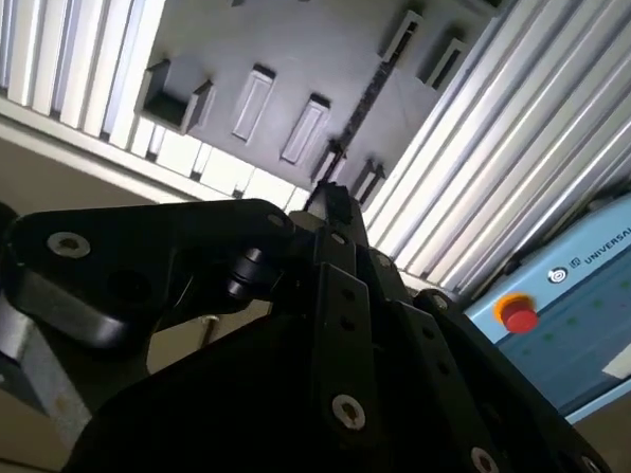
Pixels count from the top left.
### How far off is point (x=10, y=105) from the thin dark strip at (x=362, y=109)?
282mm

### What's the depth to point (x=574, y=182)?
361mm

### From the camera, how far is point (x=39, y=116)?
338mm

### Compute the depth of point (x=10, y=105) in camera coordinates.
333mm

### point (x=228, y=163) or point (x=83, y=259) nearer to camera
Point (x=83, y=259)

